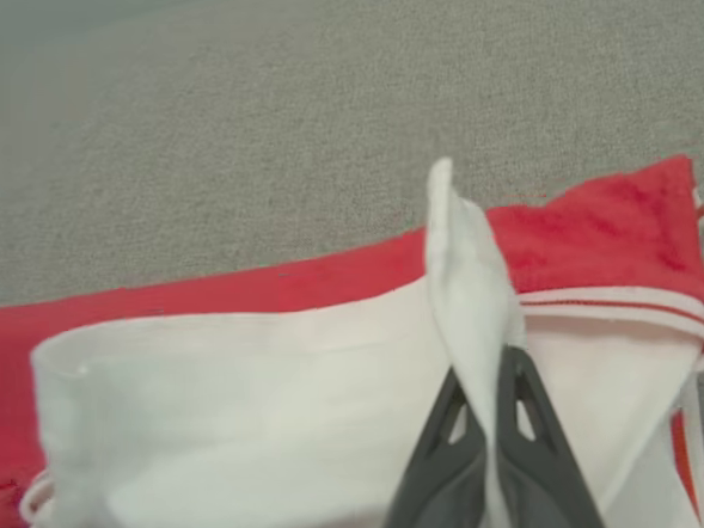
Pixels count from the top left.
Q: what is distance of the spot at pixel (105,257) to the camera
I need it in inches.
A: 10.3 inches.
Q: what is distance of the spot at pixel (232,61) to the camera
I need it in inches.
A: 13.1 inches.
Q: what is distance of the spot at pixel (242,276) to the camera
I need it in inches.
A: 8.8 inches.
